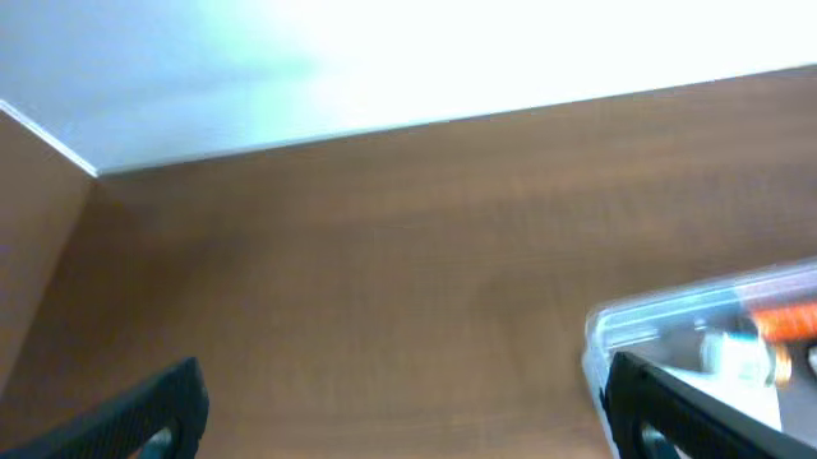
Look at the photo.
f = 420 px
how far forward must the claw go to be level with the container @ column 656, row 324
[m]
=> 0.249 m
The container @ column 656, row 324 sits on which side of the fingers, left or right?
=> right
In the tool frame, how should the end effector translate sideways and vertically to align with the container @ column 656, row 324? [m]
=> right: 0.239 m, down: 0.186 m
